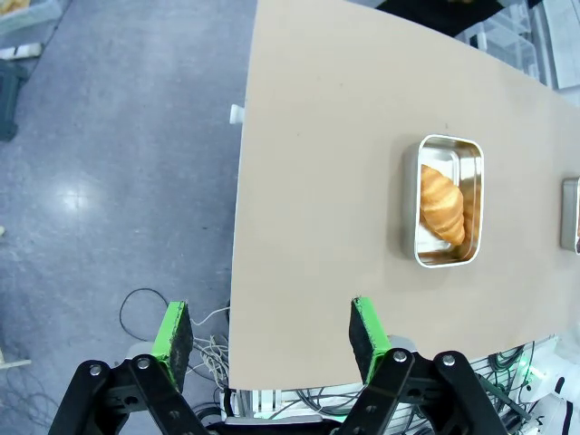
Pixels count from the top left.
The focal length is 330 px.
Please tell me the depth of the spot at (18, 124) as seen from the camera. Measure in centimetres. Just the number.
109.6

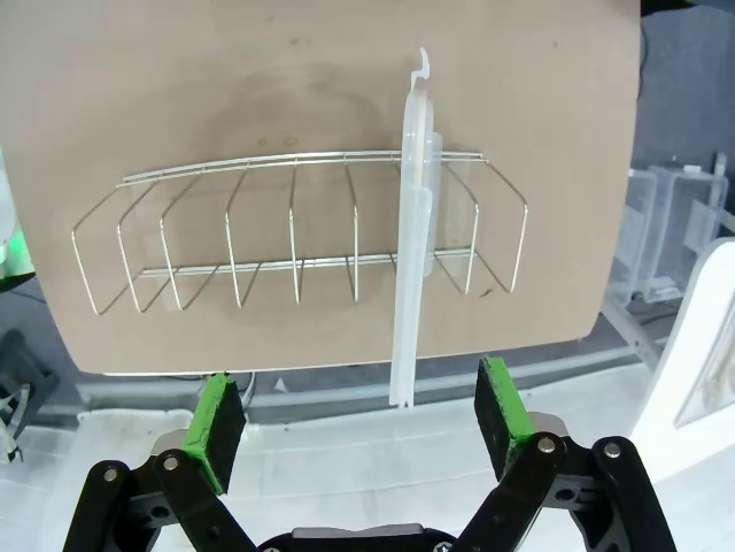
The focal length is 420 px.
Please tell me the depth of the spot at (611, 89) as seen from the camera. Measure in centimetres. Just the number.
29.8

